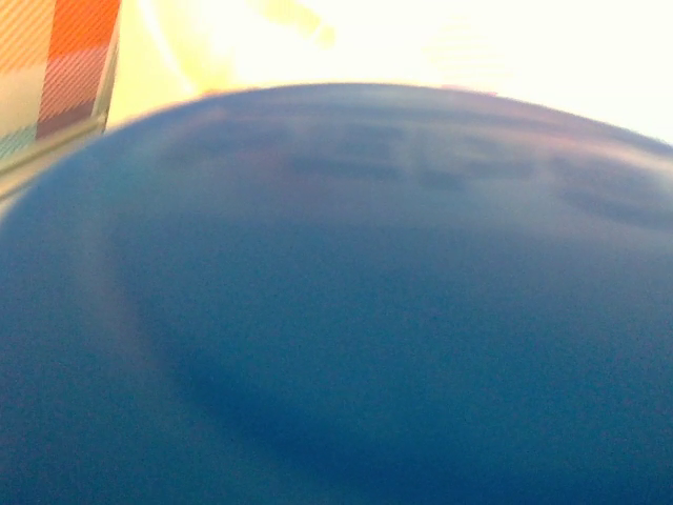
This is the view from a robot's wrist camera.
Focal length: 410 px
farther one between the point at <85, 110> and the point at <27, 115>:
the point at <85, 110>
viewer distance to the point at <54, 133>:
471 millimeters
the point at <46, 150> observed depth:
455 millimeters
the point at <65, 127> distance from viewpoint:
483 millimeters
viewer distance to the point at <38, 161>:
444 millimeters
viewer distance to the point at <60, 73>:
422 millimeters
